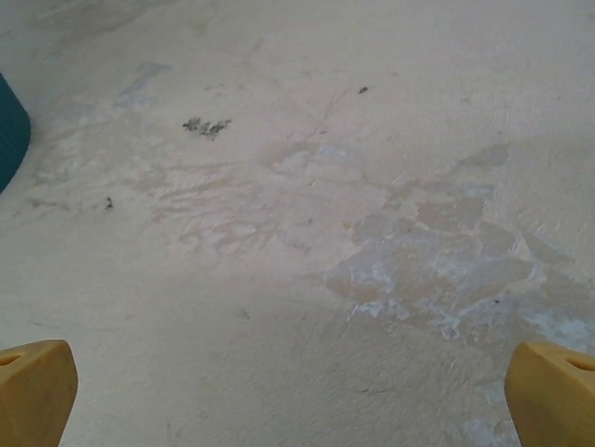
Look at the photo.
closer to camera: point 249,137 or point 480,373? Answer in a sentence.
In this photo, of point 249,137 and point 480,373, the one closer to the camera is point 480,373.
please estimate depth for point 584,392
Answer in a sentence.
The distance from the camera to point 584,392 is 7.3 centimetres.
From the camera, how far is point 569,91? Answer in a sentence.
Point 569,91 lies at roughly 23.6 centimetres from the camera.
Tell me how far into the scene point 451,444 sits, measured from the camera. Answer in a sentence.
Point 451,444 is at a depth of 14.5 centimetres.
Tell me the distance from the viewpoint to point 405,12. Answer in a sentence.
The distance from the camera to point 405,12 comes out to 31.3 centimetres.
What is the distance between the camera and point 24,293? Answer in a sentence.
From where the picture was taken, point 24,293 is about 20.9 centimetres away.
distance from point 569,91 to point 480,373? Answer in a sentence.
A string stretched from point 569,91 to point 480,373 would measure 17.0 centimetres.
Say how far point 24,293 is from point 249,137. Answer in a sentence.
Point 249,137 lies at a distance from point 24,293 of about 14.2 centimetres.
